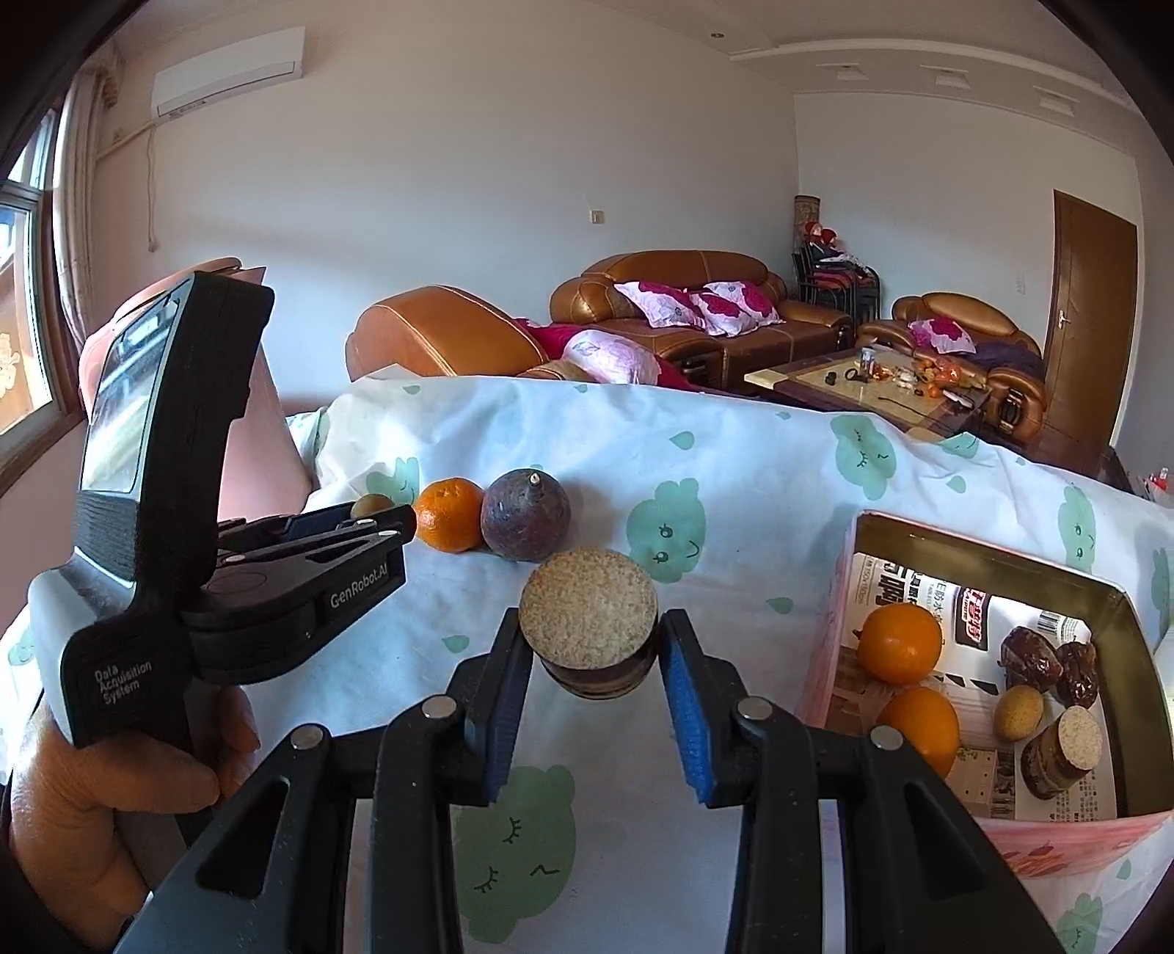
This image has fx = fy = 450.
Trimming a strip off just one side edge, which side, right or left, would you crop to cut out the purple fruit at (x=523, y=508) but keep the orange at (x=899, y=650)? left
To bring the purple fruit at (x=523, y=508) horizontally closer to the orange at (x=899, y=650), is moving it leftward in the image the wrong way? yes
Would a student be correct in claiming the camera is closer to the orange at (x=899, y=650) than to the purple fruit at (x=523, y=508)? yes
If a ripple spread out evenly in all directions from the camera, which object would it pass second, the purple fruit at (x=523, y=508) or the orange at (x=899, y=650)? the purple fruit
